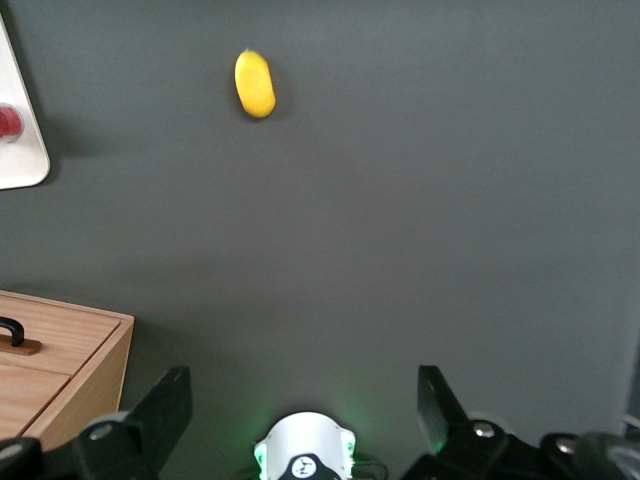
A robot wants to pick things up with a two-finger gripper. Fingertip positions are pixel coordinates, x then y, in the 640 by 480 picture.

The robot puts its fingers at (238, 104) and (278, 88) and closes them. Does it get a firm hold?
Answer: Yes

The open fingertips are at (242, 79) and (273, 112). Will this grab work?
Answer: No

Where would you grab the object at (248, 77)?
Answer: [[231, 90], [278, 80]]

